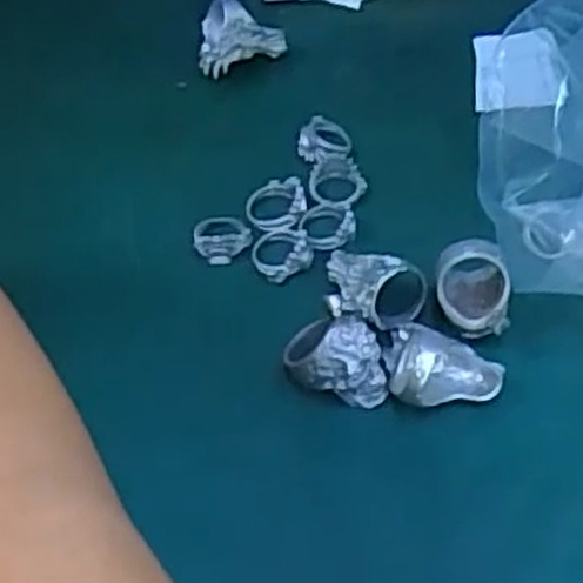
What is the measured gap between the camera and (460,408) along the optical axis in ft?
1.02

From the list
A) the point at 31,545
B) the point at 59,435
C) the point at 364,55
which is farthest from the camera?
the point at 364,55

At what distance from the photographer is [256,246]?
361 mm

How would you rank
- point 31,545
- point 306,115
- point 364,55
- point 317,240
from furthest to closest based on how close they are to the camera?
point 364,55 > point 306,115 > point 317,240 > point 31,545

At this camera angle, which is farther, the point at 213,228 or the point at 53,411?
the point at 213,228

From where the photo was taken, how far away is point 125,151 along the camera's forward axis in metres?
0.41

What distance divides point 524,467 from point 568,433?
0.02 meters

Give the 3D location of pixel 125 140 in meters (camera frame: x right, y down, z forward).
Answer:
(-0.070, -0.064, 0.410)

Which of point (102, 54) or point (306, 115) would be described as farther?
point (102, 54)

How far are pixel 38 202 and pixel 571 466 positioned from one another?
233 millimetres

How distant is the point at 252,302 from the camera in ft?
1.14

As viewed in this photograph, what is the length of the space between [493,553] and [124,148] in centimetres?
23.1

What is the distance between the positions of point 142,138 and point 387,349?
0.16 meters

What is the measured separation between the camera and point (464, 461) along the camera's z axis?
30.3cm

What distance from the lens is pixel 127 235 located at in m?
0.37

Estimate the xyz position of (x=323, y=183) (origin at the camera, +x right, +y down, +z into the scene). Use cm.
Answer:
(1.3, -4.2, 37.6)

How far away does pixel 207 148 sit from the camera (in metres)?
0.40

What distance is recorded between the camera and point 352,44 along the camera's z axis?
447 mm

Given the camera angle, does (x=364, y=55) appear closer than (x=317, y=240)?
No

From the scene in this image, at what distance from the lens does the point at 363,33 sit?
0.46m

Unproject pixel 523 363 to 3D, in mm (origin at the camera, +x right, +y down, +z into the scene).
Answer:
(80, 25, 320)

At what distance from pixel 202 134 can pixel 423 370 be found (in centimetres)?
16.7

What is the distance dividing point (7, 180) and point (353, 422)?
0.18 metres
